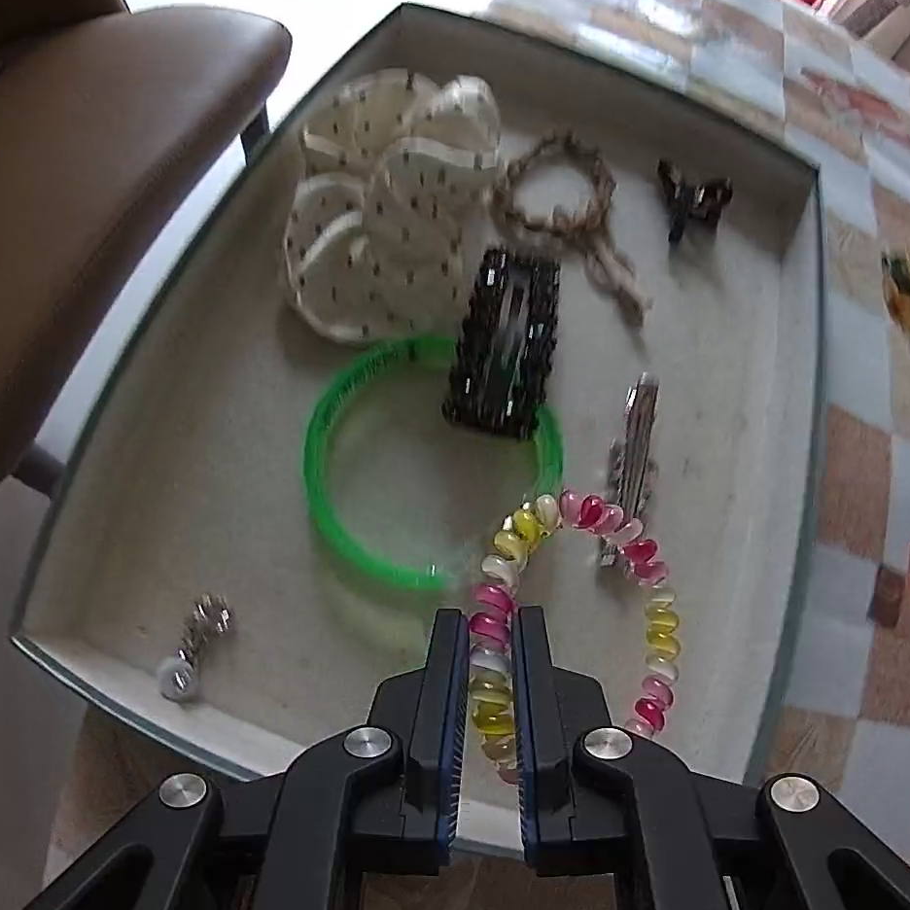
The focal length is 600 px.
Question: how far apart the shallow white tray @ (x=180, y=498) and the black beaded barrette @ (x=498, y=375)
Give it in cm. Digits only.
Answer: 10.6

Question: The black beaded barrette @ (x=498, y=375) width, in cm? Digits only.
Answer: 2.9

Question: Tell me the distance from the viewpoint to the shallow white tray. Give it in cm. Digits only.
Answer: 16.9

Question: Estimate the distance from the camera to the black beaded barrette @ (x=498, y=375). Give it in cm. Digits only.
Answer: 17.5

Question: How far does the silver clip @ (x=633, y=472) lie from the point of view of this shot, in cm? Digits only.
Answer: 19.1

